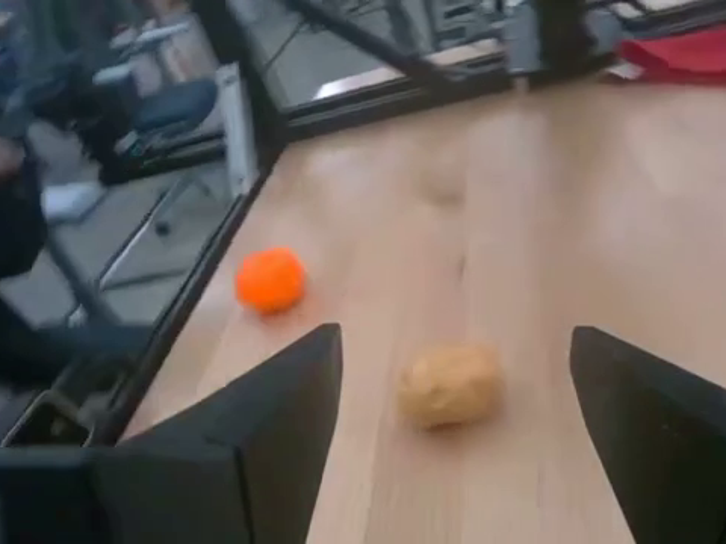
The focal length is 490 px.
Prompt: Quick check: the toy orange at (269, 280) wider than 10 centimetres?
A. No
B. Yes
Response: A

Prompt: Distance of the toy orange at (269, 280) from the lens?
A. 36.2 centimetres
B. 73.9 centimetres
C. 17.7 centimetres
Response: A

